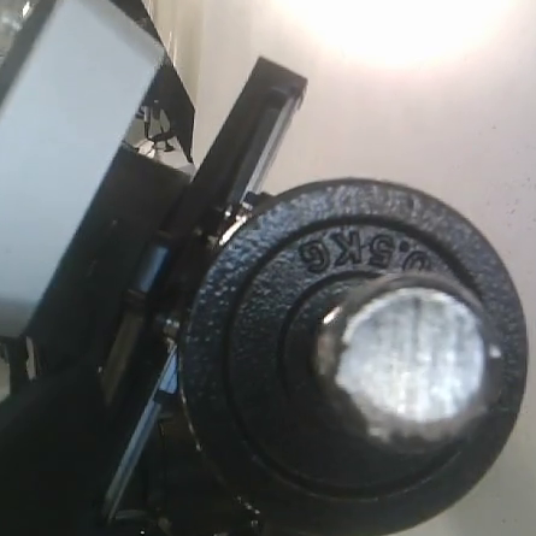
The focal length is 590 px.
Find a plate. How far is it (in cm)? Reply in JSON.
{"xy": [268, 327], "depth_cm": 10.3}
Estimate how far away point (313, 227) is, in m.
0.104
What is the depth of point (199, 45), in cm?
92.0
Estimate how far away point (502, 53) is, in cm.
25.1
